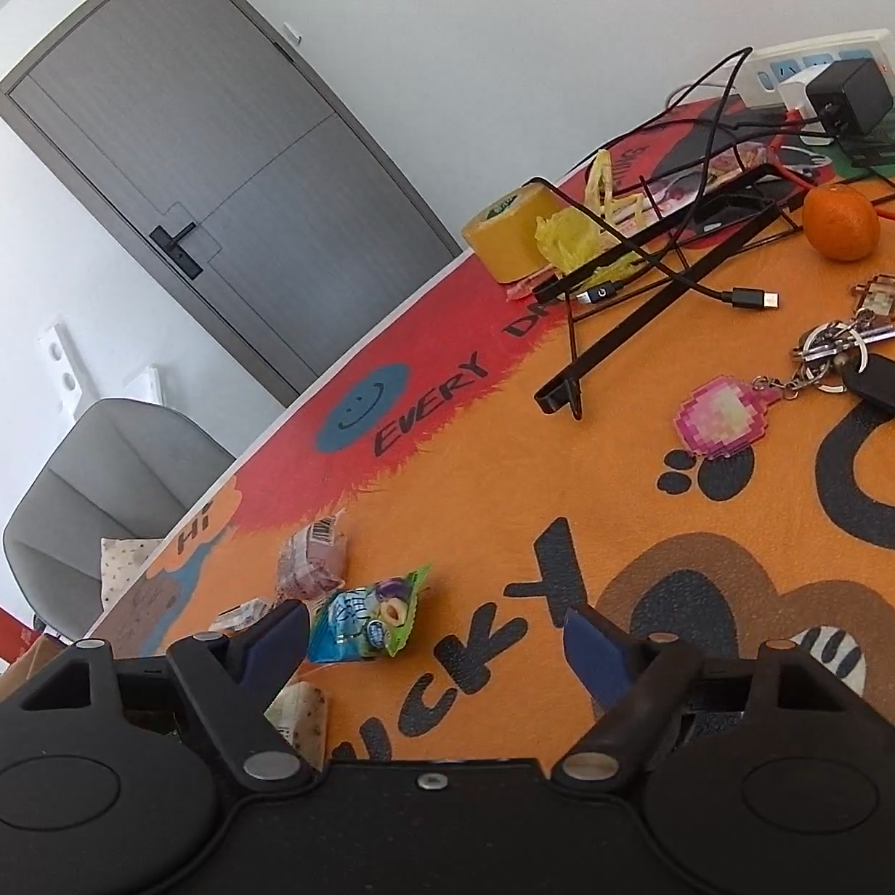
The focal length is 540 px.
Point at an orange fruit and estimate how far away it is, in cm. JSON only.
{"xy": [843, 227], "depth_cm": 17.9}
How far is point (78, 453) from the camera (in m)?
0.882
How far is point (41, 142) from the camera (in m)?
1.207
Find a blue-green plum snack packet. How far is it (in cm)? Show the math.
Pixel: (359, 624)
Endpoints: (361, 587), (381, 655)
Size in the image = √((381 - 361)² + (655 - 587)²) = 71 px
Actual size ≈ 3.0 cm
Distance = focal length · actual size / size in the image = 540 · 3.0 / 71 = 22.8 cm
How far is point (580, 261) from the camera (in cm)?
31.9
